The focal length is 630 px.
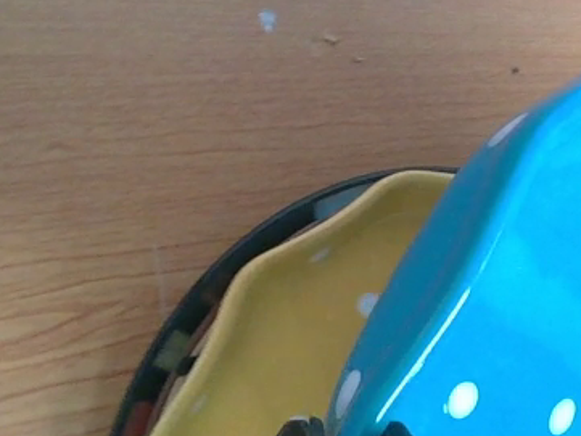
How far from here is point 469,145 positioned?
0.25 m

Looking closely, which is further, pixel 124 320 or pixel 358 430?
pixel 124 320

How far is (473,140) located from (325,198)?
8.5 cm

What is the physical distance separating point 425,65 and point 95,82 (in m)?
0.12

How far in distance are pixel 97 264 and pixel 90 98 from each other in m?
0.05

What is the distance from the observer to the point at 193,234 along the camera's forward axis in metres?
0.21

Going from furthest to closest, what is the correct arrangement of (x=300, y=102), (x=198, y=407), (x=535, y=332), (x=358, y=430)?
(x=300, y=102), (x=198, y=407), (x=535, y=332), (x=358, y=430)

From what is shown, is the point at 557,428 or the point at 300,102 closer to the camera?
the point at 557,428

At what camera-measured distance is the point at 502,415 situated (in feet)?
0.38

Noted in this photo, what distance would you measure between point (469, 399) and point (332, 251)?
0.239ft

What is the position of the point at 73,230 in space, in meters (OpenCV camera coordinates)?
(-0.067, 0.004, 0.199)

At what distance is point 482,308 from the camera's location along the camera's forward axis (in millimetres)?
109

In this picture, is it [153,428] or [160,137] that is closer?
[153,428]

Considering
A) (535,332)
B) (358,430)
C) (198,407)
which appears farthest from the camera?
(198,407)

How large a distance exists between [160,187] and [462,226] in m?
0.14

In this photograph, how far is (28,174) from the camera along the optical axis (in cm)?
19.7

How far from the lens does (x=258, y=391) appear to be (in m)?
0.17

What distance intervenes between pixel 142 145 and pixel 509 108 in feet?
0.48

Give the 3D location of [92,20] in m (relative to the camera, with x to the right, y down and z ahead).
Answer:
(-0.063, -0.063, 0.208)

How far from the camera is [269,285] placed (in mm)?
168

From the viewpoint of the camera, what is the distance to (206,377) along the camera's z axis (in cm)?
16.2

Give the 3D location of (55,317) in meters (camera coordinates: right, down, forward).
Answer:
(-0.071, 0.030, 0.195)

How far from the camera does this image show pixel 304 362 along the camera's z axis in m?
0.18
